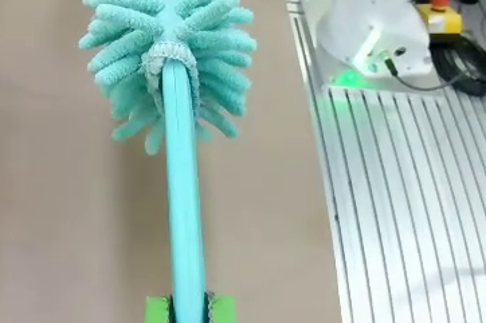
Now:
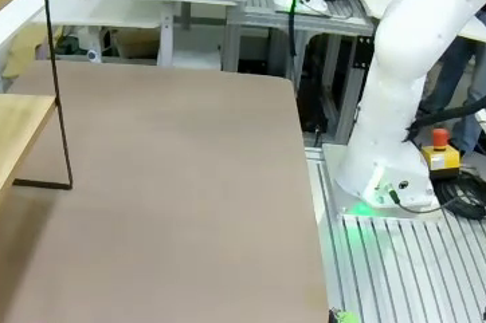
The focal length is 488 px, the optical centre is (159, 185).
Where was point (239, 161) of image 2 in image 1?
hidden
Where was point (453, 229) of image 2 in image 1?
[453, 107]
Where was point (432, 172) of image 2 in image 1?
[431, 36]
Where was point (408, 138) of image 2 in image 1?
out of view
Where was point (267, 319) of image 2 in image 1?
[257, 261]
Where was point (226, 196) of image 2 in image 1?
hidden
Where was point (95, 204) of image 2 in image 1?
[20, 104]
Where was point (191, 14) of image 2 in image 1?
out of view
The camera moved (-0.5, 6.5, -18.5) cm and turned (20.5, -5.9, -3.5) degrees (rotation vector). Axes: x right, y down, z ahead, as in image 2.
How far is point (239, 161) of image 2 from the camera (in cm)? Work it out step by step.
Match in image 1: hidden, so can't triangulate
Depth by eye: about 80.6 cm
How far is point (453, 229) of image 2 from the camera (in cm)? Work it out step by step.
Match in image 1: (453, 107)
Lens distortion: too large to triangulate
Depth by eye: about 87.4 cm
